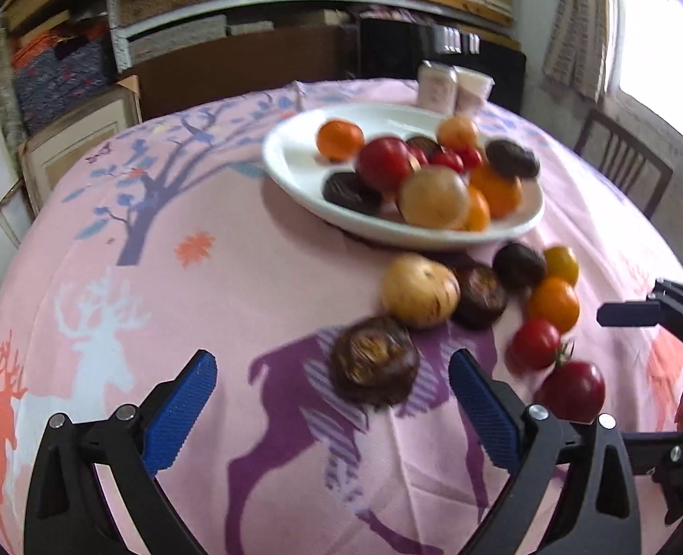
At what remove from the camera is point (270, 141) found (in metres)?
0.219

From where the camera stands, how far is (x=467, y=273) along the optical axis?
0.154 meters

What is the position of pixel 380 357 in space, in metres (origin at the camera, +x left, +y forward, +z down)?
(-0.017, 0.120, 0.035)

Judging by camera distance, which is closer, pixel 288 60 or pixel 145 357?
pixel 145 357

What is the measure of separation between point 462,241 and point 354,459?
125 mm

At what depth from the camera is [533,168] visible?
0.535 ft

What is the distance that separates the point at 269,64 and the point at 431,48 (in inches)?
79.85

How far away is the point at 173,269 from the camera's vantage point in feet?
0.566

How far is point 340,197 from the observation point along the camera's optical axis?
0.175 m

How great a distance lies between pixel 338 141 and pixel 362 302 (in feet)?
0.493

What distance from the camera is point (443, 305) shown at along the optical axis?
129 millimetres

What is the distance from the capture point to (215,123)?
0.356 meters

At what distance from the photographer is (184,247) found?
0.611 feet

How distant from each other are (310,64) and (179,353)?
113.5 centimetres

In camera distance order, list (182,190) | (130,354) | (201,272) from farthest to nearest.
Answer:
(182,190)
(201,272)
(130,354)

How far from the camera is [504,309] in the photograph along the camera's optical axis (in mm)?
142

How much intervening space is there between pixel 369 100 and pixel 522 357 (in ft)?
1.515

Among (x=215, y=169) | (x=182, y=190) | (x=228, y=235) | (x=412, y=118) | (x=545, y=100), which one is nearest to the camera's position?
(x=228, y=235)

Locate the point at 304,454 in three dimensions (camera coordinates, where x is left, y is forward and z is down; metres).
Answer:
(0.016, 0.109, 0.079)

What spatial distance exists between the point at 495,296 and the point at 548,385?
60mm

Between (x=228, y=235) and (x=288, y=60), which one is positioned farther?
(x=288, y=60)

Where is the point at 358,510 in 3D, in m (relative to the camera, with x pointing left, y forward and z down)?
(-0.008, 0.092, 0.101)

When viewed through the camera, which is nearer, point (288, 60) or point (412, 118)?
point (412, 118)
